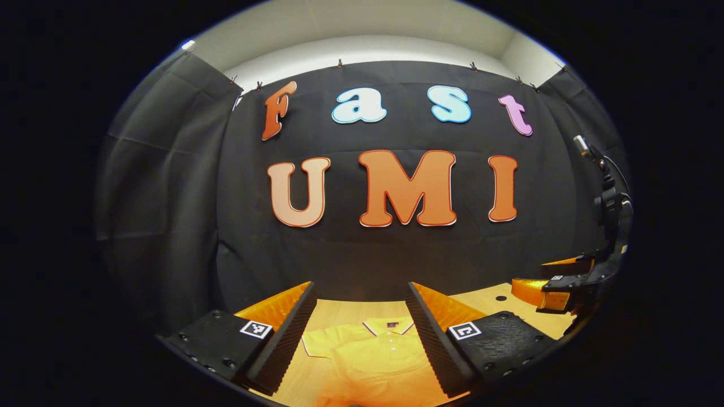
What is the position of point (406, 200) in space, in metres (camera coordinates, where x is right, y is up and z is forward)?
(0.171, 0.024, 0.660)

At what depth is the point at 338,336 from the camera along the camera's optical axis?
437 millimetres

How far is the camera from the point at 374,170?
0.678 meters

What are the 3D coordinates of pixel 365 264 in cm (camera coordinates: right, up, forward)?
(1.8, -26.9, 70.7)

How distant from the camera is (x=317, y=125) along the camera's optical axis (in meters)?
0.743

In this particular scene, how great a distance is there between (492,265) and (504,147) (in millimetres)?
604

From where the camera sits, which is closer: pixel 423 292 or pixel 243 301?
pixel 423 292

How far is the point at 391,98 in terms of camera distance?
679 millimetres

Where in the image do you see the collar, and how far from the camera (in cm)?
[389,325], 49.2 cm

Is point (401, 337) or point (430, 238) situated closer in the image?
point (401, 337)

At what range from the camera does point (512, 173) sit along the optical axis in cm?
56.3

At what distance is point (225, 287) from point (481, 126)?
1475 millimetres

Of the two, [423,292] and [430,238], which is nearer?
[423,292]

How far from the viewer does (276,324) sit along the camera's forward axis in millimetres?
78

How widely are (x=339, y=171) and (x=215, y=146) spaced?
2.420ft

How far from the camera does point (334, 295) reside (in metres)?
0.732

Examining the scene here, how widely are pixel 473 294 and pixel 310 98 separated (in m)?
1.353

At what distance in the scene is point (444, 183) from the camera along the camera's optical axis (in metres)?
0.633
